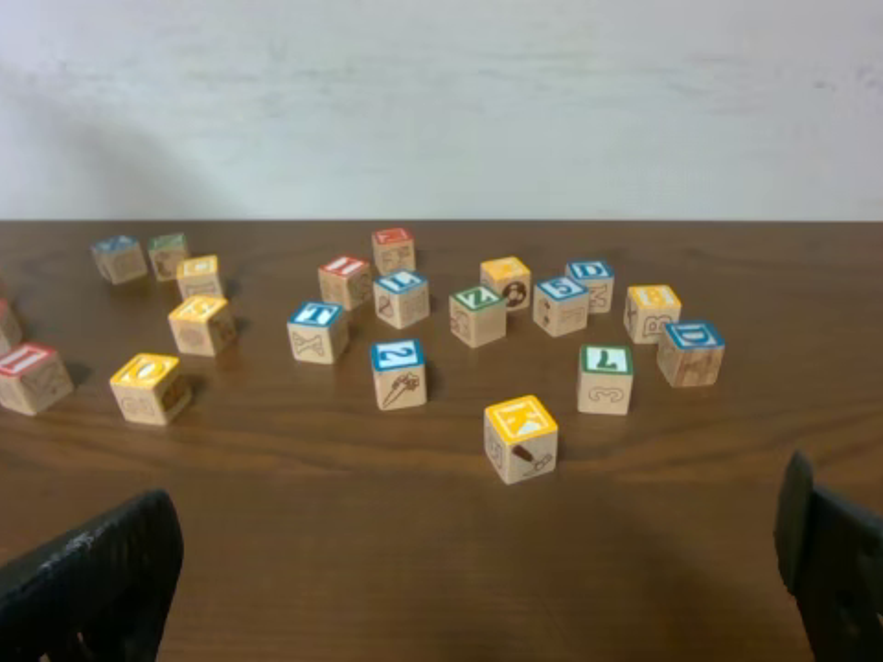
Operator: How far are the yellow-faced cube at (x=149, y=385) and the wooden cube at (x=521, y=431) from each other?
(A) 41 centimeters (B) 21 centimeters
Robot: (B) 21 centimeters
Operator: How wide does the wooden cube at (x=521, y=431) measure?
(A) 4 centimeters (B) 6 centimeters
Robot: (A) 4 centimeters
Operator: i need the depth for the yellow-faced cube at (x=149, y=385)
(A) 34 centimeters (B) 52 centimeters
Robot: (A) 34 centimeters
